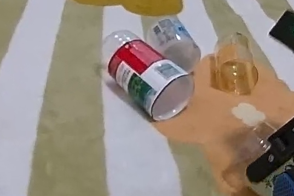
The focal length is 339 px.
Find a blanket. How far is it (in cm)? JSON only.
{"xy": [52, 177], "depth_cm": 30.8}
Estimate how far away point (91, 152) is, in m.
0.342
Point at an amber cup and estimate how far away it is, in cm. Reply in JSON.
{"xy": [235, 67], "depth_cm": 46.2}
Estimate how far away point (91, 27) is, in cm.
56.8
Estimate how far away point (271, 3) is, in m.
0.726
